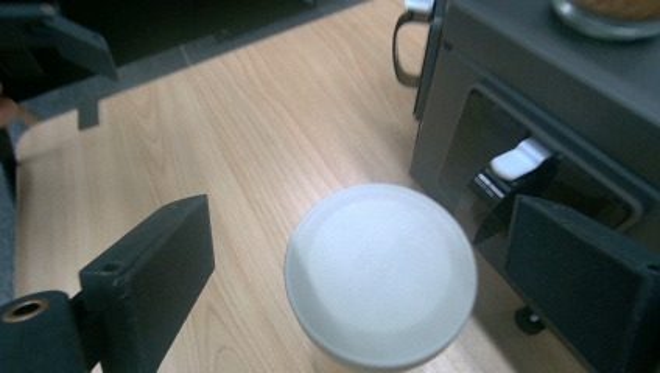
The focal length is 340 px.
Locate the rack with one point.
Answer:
(489, 187)

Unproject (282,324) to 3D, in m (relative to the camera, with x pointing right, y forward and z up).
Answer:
(-0.037, 0.264, -0.107)

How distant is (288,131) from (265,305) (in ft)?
0.657

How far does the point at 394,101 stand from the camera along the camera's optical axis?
41.0 cm

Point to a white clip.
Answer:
(520, 160)

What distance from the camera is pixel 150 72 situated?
4.680 ft

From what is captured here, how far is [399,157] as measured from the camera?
1.181 ft

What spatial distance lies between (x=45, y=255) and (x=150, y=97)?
0.759 feet

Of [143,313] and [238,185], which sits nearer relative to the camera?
[143,313]

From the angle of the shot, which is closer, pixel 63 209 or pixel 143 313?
pixel 143 313

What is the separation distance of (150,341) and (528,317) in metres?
0.272

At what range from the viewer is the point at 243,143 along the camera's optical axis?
1.271 feet

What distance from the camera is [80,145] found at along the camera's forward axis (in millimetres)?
415

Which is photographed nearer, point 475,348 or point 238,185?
point 475,348

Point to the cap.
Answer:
(380, 274)

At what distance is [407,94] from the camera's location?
1.368 feet

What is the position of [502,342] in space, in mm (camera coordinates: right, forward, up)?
(130, 254, -118)

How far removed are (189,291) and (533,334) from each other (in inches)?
10.62

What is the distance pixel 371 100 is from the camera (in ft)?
1.357

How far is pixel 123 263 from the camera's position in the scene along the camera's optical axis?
0.201 feet
